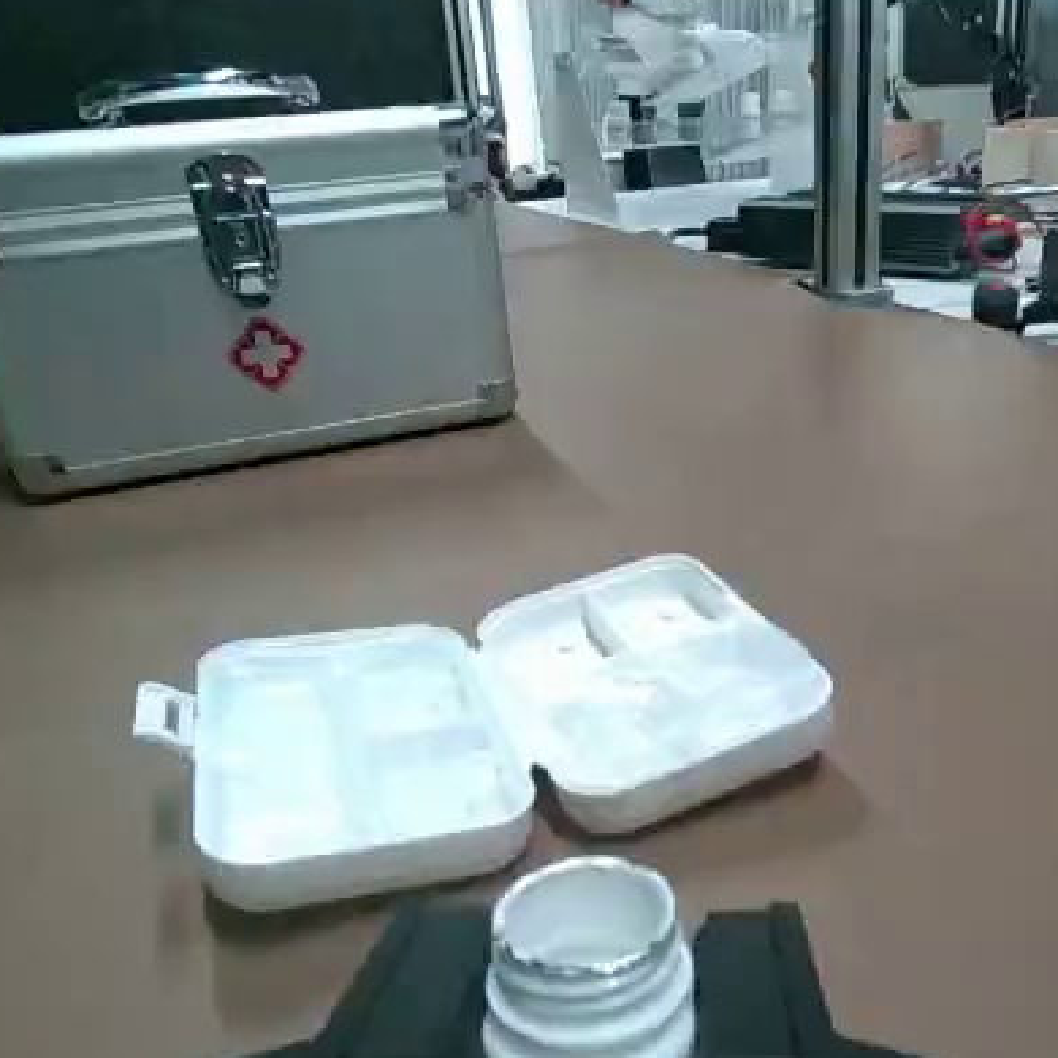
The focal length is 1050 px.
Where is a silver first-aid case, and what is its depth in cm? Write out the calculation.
Position in the image: (218, 291)
Endpoints: (194, 122), (235, 461)
Apparent size = √((235 - 194)² + (461 - 122)²) = 341 px
True size ≈ 15.4 cm
Distance from the camera = focal length · true size / apparent size = 1050 · 15.4 / 341 = 47.4 cm
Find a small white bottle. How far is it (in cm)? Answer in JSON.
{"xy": [587, 1034], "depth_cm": 12.0}
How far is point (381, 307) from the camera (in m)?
0.520
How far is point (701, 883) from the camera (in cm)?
23.7
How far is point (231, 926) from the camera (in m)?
0.234
